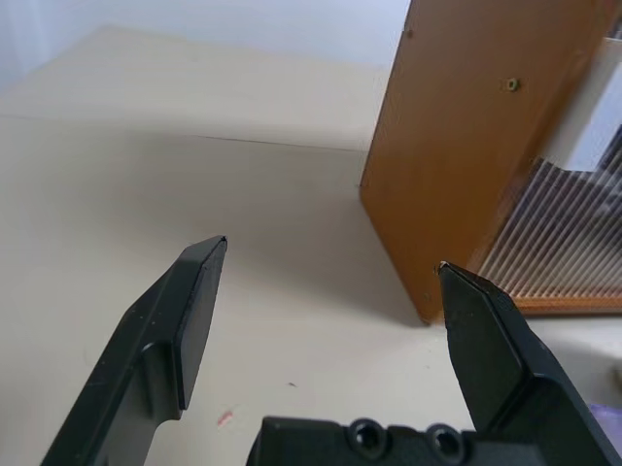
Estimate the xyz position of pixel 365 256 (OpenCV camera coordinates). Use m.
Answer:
(0.034, 0.014, 0.237)

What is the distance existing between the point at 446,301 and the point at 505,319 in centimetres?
2.6

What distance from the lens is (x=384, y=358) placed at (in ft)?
0.574

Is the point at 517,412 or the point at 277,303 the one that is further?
the point at 277,303

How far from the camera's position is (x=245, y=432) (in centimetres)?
13.9

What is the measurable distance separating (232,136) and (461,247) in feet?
0.768

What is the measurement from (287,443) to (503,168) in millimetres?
140

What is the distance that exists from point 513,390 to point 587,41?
11.7 centimetres

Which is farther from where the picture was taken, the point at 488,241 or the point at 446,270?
the point at 488,241

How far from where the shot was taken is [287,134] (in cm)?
36.2

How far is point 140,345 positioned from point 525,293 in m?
0.206

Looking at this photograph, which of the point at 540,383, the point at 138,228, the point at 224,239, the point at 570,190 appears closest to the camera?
the point at 540,383

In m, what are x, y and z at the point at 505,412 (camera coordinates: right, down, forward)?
(0.037, 0.034, 0.072)

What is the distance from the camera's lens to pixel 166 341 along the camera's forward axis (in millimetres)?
66

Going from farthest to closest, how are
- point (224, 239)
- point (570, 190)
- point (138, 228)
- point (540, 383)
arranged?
point (138, 228), point (570, 190), point (224, 239), point (540, 383)

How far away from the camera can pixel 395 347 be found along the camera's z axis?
0.182 metres

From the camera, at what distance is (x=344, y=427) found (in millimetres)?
60

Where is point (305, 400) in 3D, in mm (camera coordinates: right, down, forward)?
(-2, 67, 153)

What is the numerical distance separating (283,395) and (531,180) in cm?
13.4

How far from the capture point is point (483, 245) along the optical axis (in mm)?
171

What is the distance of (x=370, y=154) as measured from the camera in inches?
10.99

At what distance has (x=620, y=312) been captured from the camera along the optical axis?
0.786 feet
